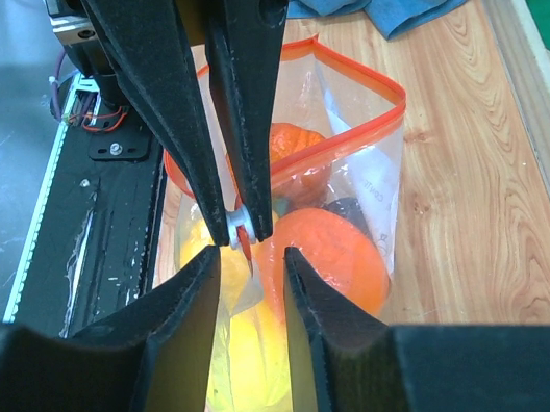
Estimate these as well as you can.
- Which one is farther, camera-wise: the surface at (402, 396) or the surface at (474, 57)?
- The surface at (474, 57).
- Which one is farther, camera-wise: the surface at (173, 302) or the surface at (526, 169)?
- The surface at (526, 169).
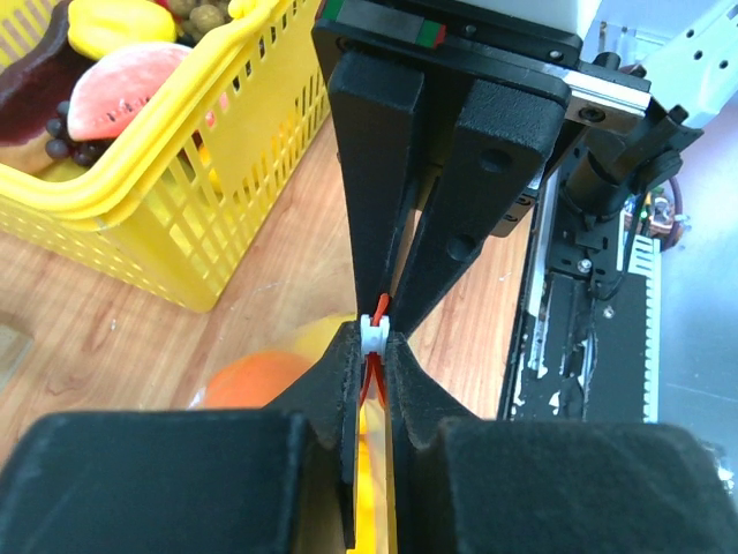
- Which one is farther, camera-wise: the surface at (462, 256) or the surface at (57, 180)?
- The surface at (57, 180).
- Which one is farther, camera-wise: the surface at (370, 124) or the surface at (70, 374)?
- The surface at (70, 374).
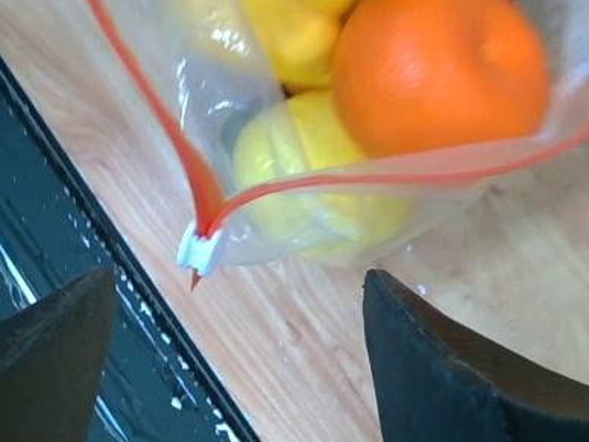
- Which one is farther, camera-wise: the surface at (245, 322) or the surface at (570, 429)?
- The surface at (245, 322).
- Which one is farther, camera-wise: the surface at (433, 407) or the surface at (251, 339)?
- The surface at (251, 339).
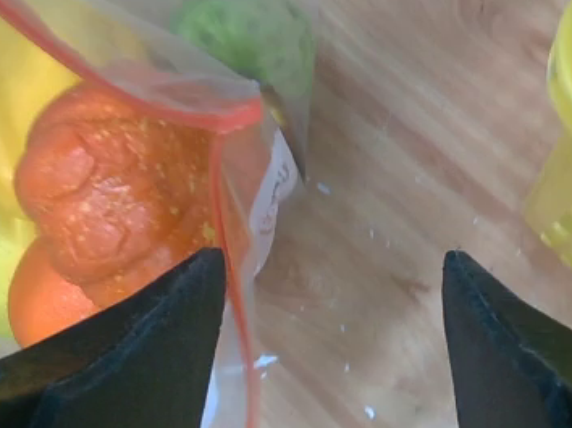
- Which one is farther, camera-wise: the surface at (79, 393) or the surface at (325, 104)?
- The surface at (325, 104).
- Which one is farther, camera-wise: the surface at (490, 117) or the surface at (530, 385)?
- The surface at (490, 117).
